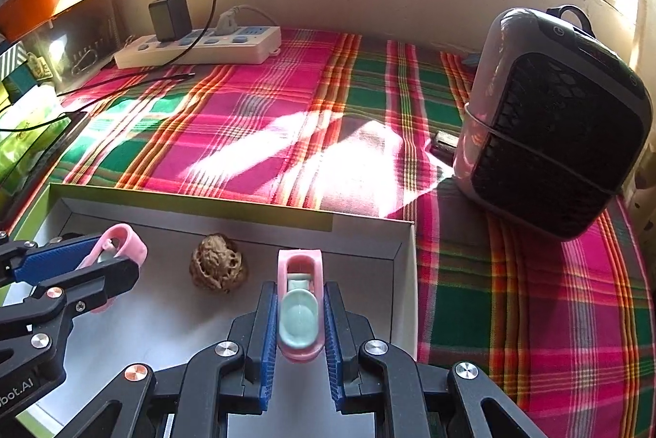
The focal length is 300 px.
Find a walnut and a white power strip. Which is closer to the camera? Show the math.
Walnut: at (216, 266), depth ≈ 13.0 cm
White power strip: at (249, 45), depth ≈ 29.4 cm
Comparison: 13.0 < 29.4
Closer: walnut
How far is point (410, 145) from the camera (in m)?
0.21
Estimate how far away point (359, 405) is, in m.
0.07
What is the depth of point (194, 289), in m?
0.15
